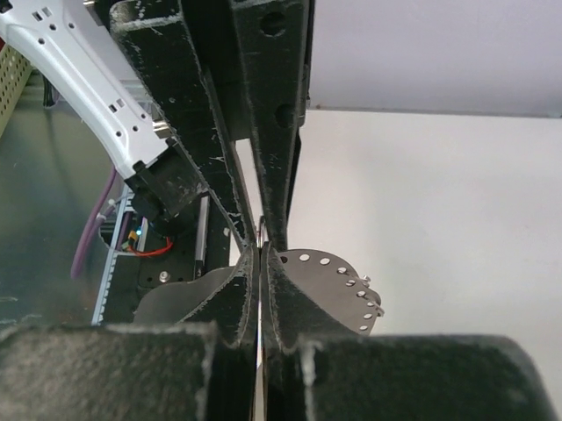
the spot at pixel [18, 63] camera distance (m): 0.638
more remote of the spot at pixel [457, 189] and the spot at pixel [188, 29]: spot at pixel [457, 189]
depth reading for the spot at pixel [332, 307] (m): 0.164
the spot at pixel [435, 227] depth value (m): 0.575
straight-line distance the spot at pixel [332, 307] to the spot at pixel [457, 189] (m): 0.528
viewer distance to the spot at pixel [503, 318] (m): 0.505
